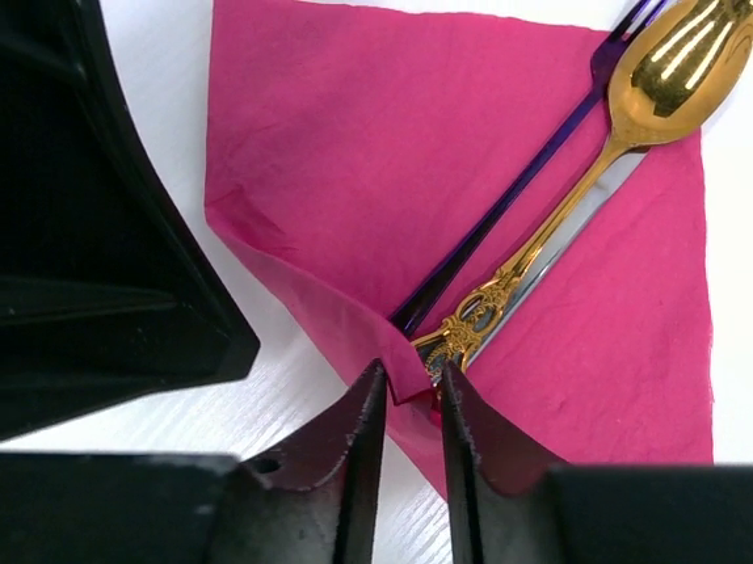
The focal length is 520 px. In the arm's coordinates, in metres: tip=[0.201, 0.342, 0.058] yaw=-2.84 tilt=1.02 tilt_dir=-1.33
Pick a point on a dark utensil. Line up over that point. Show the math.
Dark utensil: pixel (409, 315)
Spot straight below the gripper: (412, 376)
Gap right in the picture ≈ 0.003 m
Gap up in the picture ≈ 0.023 m
Picture right, in the arm's axes = (cos(yaw), sin(yaw)) = (cos(-2.84), sin(-2.84)) = (-0.955, -0.297)
Picture up, in the arm's axes = (-sin(yaw), cos(yaw)) = (0.297, -0.955)
Move = gap right × picture right + gap up × picture up = 0.003 × (-0.955, -0.297) + 0.023 × (0.297, -0.955) = (0.004, -0.023) m
New position = tip + move = (0.201, 0.342) + (0.004, -0.023) = (0.205, 0.319) m
Length of the move = √(0.004² + (-0.023)²) = 0.023 m
Lined up before the move (within 0.02 m)? 0.023 ≥ 0.02, so no
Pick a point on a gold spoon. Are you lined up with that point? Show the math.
Gold spoon: pixel (674, 75)
Spot straight below the gripper: (412, 376)
Gap right in the picture ≈ 0.098 m
Gap up in the picture ≈ 0.112 m
Picture right, in the arm's axes = (cos(yaw), sin(yaw)) = (cos(-2.84), sin(-2.84)) = (-0.955, -0.297)
Picture up, in the arm's axes = (-sin(yaw), cos(yaw)) = (0.297, -0.955)
Move = gap right × picture right + gap up × picture up = 0.098 × (-0.955, -0.297) + 0.112 × (0.297, -0.955) = (-0.060, -0.136) m
New position = tip + move = (0.201, 0.342) + (-0.060, -0.136) = (0.141, 0.206) m
Length of the move = √((-0.060)² + (-0.136)²) = 0.149 m
Lined up (within 0.02 m)? 0.149 ≥ 0.02, so no
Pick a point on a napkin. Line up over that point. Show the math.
Napkin: pixel (369, 130)
Spot straight below the gripper: (412, 376)
Gap right in the picture ≈ -0.014 m
Gap up in the picture ≈ 0.096 m
Picture right, in the arm's axes = (cos(yaw), sin(yaw)) = (cos(-2.84), sin(-2.84)) = (-0.955, -0.297)
Picture up, in the arm's axes = (-sin(yaw), cos(yaw)) = (0.297, -0.955)
Move = gap right × picture right + gap up × picture up = -0.014 × (-0.955, -0.297) + 0.096 × (0.297, -0.955) = (0.042, -0.088) m
New position = tip + move = (0.201, 0.342) + (0.042, -0.088) = (0.243, 0.254) m
Length of the move = √(0.042² + (-0.088)²) = 0.098 m
Lined up before the move (within 0.02 m)? 0.098 ≥ 0.02, so no
